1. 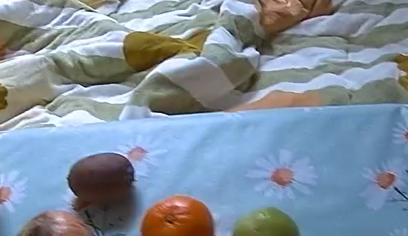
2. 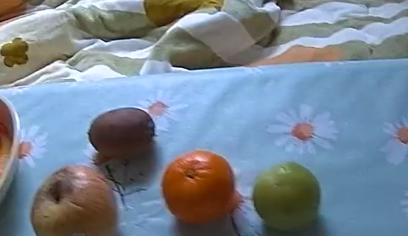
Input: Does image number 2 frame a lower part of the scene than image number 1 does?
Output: yes
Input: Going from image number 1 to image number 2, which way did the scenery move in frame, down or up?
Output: up
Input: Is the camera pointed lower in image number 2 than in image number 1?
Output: yes
